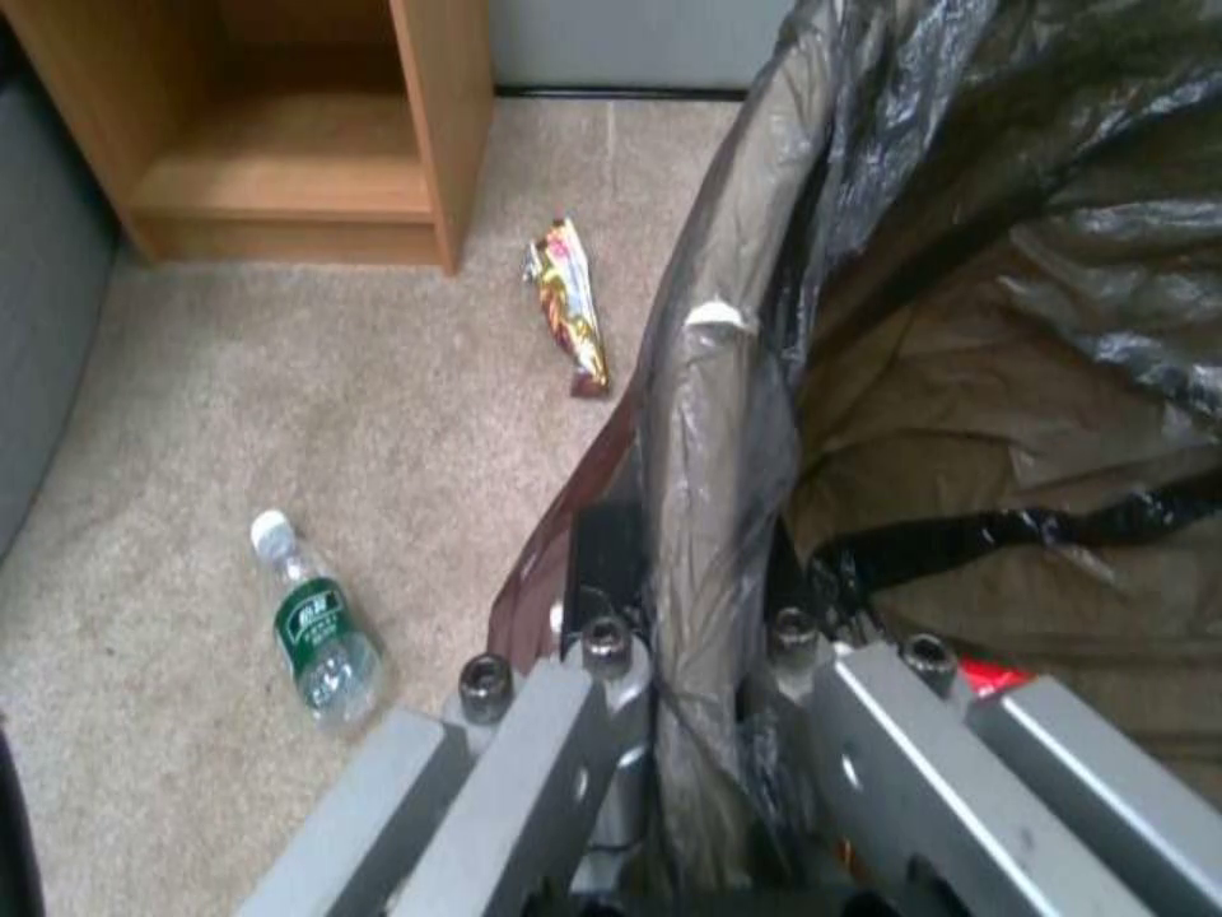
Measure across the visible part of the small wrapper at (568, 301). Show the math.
Actual size: about 19.6 cm
Opposite edges: (543, 237), (605, 393)
Size in the image = sqrt((605 - 543)^2 + (393 - 237)^2) = 168 px
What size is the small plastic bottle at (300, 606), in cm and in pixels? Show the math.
Actual size: about 18.7 cm
Opposite edges: (253, 524), (364, 718)
Size in the image = sqrt((364 - 253)^2 + (718 - 524)^2) = 224 px
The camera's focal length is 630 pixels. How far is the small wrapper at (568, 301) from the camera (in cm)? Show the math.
Depth = focal length * actual size / size in the image = 630 * 19.6 / 168 = 73.5 cm
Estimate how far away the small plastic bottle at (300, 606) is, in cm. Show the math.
Depth = focal length * actual size / size in the image = 630 * 18.7 / 224 = 52.6 cm
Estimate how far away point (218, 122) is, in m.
0.840
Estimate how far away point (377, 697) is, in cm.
54.3
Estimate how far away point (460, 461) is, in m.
0.665
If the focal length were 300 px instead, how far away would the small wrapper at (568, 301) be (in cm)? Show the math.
Depth = focal length * actual size / size in the image = 300 * 19.6 / 168 = 35.0 cm
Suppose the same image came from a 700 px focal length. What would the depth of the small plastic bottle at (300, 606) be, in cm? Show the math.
Depth = focal length * actual size / size in the image = 700 * 18.7 / 224 = 58.4 cm
